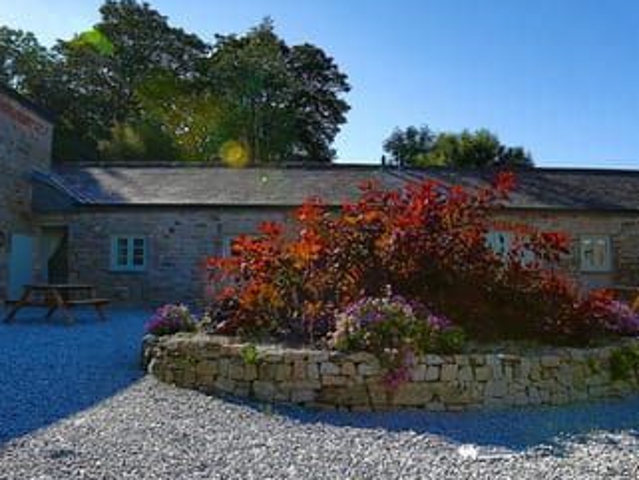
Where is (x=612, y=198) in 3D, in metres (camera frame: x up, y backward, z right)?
(1.25, -16.15, 8.81)

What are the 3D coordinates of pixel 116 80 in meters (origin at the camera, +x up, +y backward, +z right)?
(9.03, -32.72, -11.44)

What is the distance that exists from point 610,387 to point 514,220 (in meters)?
10.8

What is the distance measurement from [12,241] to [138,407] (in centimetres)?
1238

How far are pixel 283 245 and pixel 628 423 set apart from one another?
403cm

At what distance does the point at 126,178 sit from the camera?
18.4m

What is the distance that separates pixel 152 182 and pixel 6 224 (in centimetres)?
424

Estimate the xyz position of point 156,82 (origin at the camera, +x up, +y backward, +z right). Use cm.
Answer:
(912, -3330, -940)

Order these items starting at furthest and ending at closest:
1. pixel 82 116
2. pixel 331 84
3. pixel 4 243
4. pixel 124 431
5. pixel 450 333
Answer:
pixel 331 84 > pixel 82 116 > pixel 4 243 > pixel 450 333 > pixel 124 431

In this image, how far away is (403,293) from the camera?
6.03 metres

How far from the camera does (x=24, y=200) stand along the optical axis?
631 inches

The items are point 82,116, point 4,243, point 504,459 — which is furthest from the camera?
point 82,116

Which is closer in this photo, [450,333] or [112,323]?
[450,333]

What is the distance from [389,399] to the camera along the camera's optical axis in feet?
15.9

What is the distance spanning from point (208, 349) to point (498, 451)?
2.97 m

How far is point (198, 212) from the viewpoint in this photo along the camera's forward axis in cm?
1598

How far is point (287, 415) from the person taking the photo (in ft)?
15.6

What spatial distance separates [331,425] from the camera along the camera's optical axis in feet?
14.6

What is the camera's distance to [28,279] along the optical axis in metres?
16.2

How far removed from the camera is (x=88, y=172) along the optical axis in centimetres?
1880

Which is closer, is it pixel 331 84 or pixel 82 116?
pixel 82 116

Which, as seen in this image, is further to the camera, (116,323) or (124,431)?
(116,323)

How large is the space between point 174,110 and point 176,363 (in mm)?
29793
